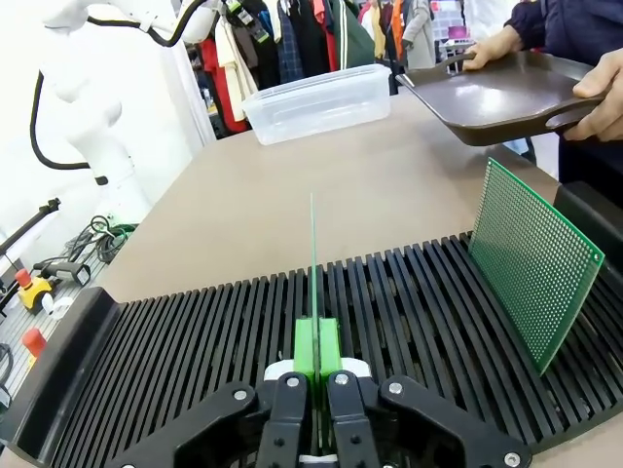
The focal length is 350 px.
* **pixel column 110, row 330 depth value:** 274 millimeters
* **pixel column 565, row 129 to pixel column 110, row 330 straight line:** 479 millimeters
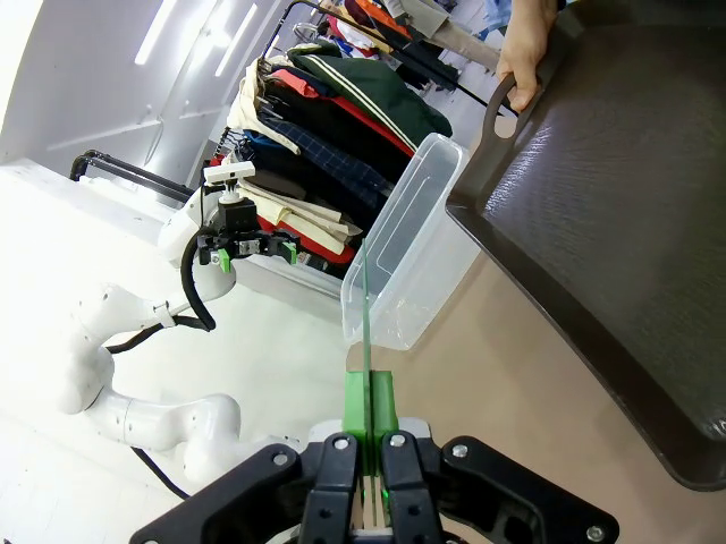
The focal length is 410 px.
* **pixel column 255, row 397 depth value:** 2047 millimeters
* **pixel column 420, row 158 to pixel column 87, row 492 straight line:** 2974 millimeters
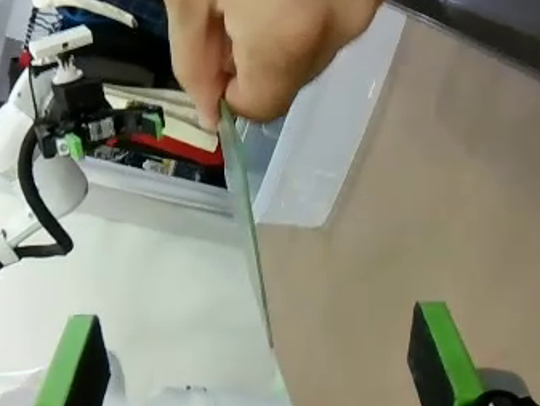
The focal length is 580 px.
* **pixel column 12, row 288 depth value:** 1913 millimeters
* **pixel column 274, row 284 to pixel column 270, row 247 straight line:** 74 millimeters
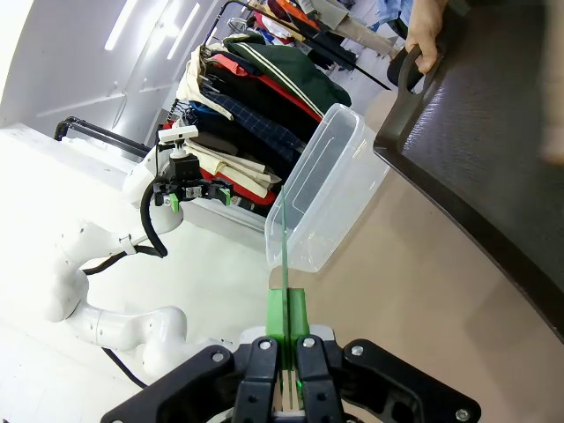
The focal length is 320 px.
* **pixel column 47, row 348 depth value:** 2183 millimeters
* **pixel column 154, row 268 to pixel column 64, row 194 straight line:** 750 millimeters
